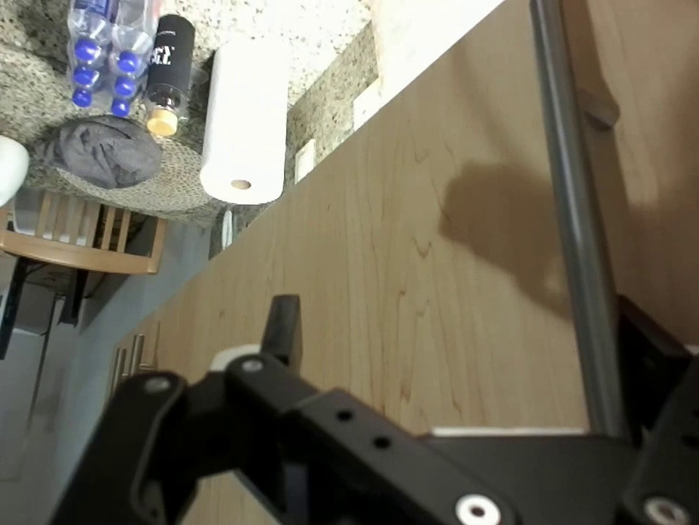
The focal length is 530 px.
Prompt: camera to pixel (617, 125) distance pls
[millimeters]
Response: Looks like 191 millimeters.

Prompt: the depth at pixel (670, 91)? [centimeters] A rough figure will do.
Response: Pixel (670, 91) sits about 18 centimeters away.

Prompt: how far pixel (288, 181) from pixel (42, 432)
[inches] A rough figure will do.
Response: About 137 inches.

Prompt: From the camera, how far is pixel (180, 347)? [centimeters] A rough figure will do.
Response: 59 centimeters.

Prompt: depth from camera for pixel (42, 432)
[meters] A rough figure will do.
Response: 3.70 meters from the camera.

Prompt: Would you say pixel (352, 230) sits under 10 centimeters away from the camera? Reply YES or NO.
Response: NO

